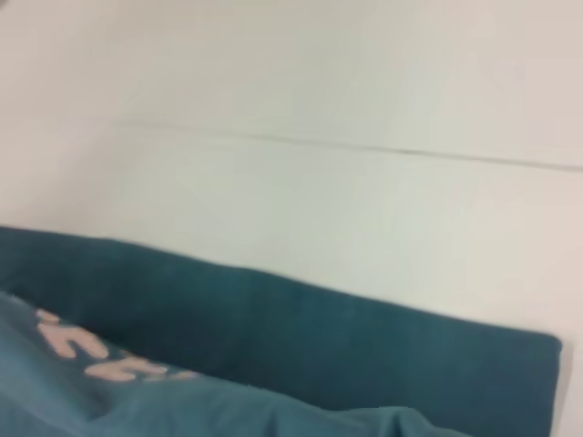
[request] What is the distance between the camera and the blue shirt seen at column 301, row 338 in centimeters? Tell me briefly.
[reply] 36.9 centimetres from the camera.
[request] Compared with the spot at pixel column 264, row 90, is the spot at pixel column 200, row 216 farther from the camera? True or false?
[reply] False
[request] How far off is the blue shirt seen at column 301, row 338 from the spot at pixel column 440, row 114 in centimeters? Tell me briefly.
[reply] 21.2 centimetres or so.
